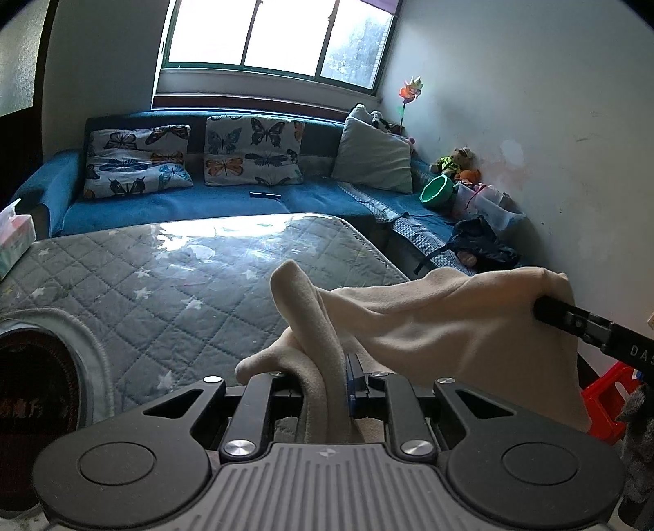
Operator: What is the depth value of the surface at 351,487? Reply in plain English.
Robot: The camera sees the surface at 351,487 at a depth of 0.05 m.
Operator: What is the depth value of the surface at 302,375? Reply in plain English.
Robot: The camera sees the surface at 302,375 at a depth of 0.12 m.
Operator: What is the depth value of the surface at 266,237? Reply in plain English.
Robot: The camera sees the surface at 266,237 at a depth of 0.52 m.
Operator: What is the depth value of the surface at 275,76? Reply in plain English.
Robot: The camera sees the surface at 275,76 at a depth of 2.05 m.
Operator: What is the depth value of the surface at 371,110? Reply in plain English.
Robot: The camera sees the surface at 371,110 at a depth of 2.63 m.
Operator: What is the depth value of the surface at 563,201? Reply in plain English.
Robot: The camera sees the surface at 563,201 at a depth of 1.35 m.
Operator: What depth would a depth sensor at the camera report for the surface at 171,87? Reply in plain English.
Robot: Looking through the camera, the surface at 171,87 is about 1.72 m away.
